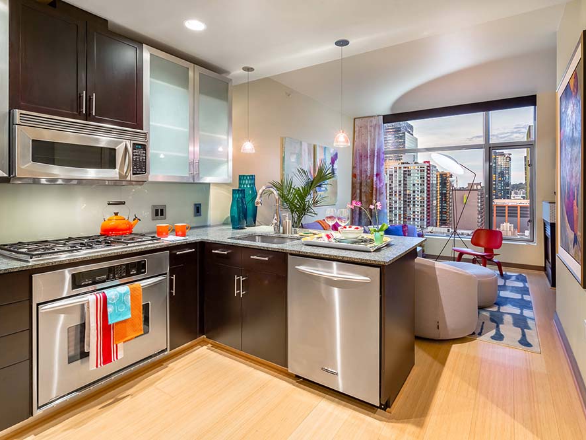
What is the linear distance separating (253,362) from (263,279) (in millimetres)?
669

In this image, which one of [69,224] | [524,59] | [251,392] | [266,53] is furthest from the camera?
[524,59]

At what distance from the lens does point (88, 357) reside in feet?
6.71

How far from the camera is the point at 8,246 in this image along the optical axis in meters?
2.13

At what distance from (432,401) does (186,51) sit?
329 cm

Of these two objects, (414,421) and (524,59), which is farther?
(524,59)

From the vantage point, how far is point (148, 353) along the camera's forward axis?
2.36 m

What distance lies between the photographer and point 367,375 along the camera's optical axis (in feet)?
6.19

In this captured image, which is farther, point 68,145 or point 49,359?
point 68,145

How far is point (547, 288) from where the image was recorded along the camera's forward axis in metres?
4.22

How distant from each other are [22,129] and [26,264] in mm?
799

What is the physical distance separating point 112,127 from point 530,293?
472 cm

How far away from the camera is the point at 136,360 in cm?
230

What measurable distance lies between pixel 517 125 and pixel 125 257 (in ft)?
19.5

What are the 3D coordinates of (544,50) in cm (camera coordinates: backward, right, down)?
(-386, 293, -197)

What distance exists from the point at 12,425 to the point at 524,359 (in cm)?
320

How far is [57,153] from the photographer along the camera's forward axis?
2189 mm

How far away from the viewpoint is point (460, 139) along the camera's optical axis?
233 inches

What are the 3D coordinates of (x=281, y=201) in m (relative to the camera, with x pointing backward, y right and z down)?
(-4.24, -0.14, -0.23)

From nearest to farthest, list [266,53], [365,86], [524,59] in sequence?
[266,53] → [524,59] → [365,86]

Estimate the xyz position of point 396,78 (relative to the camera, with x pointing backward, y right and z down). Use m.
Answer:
(-4.69, 1.44, -1.97)

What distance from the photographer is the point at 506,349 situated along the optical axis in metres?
2.63
